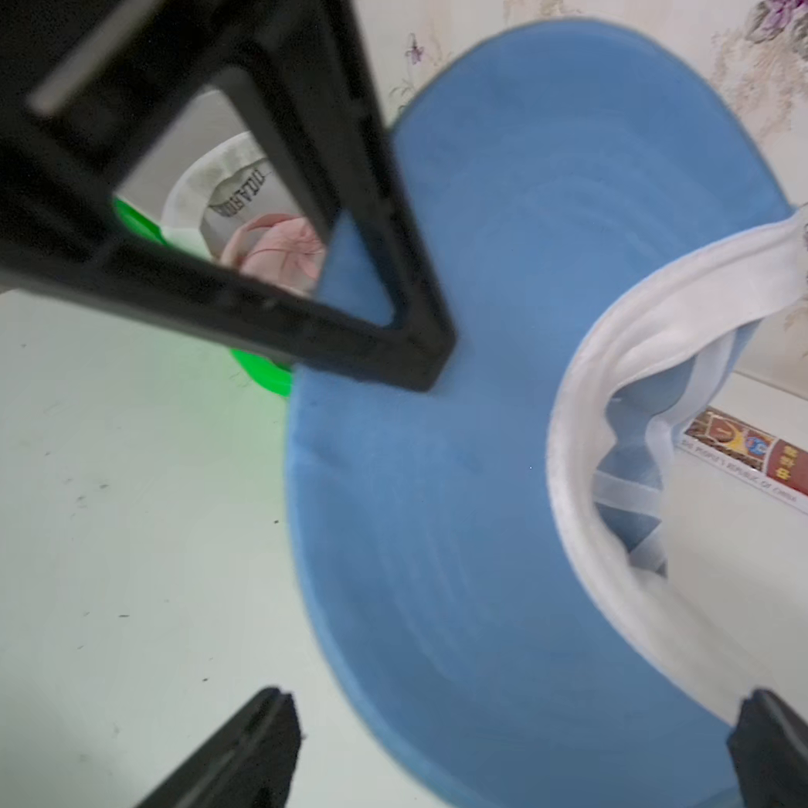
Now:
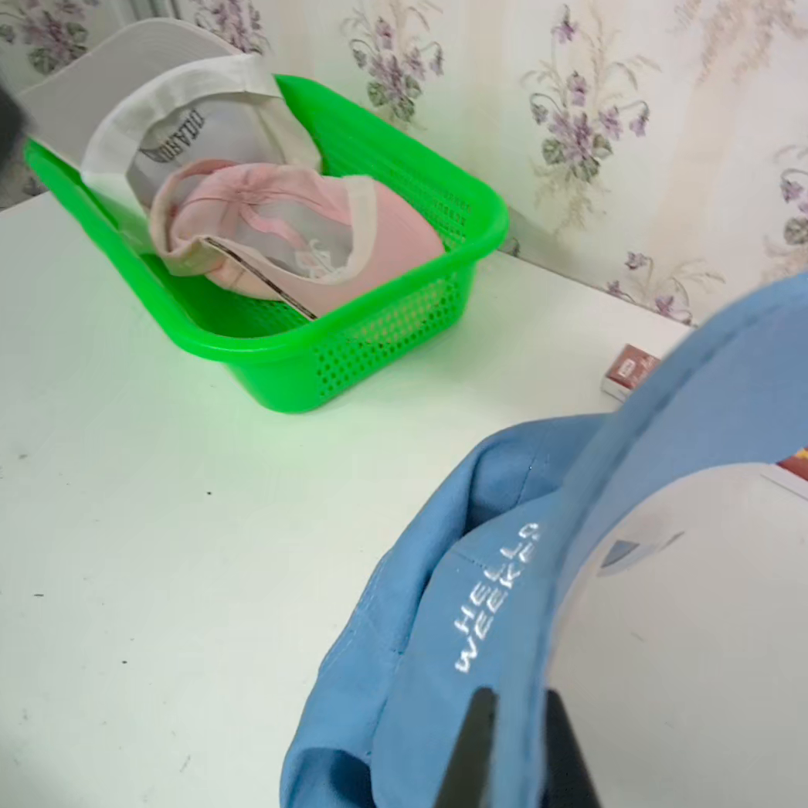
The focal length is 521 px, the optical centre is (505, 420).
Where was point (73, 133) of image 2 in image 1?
[153, 193]
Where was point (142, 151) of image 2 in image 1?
[210, 206]
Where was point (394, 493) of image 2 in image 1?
hidden
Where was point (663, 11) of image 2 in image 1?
hidden
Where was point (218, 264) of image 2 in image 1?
hidden
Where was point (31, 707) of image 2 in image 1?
[120, 721]
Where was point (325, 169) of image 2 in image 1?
hidden
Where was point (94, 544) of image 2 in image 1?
[172, 568]
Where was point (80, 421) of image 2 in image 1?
[154, 454]
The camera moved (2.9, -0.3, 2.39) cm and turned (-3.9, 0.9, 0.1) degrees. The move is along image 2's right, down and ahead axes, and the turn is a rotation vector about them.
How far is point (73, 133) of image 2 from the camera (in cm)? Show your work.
Same point in image 1: (153, 193)
Lens distortion: small, but non-square pixels can throw off triangulation
Depth by eye ≈ 44.2 cm
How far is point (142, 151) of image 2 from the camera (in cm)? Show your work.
Same point in image 1: (210, 206)
Lens distortion: small, but non-square pixels can throw off triangulation
Depth by eye ≈ 47.5 cm
